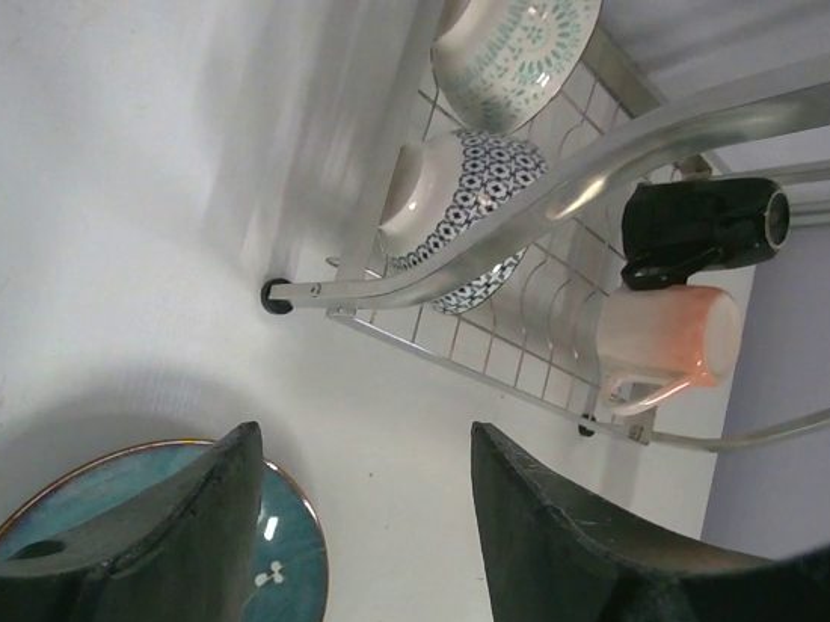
Prompt: Find: distance between gripper tips and the cream mug at [673, 338]. Give it in millimeters.
Response: roughly 404mm

Prompt: How far are the gripper fingertips from the dish rack at [605, 136] in millimeters?
Response: roughly 137mm

Prompt: What is the depth gap between the gripper fingertips and the patterned bowl at [506, 53], along the approach direction only in millimeters?
Response: roughly 261mm

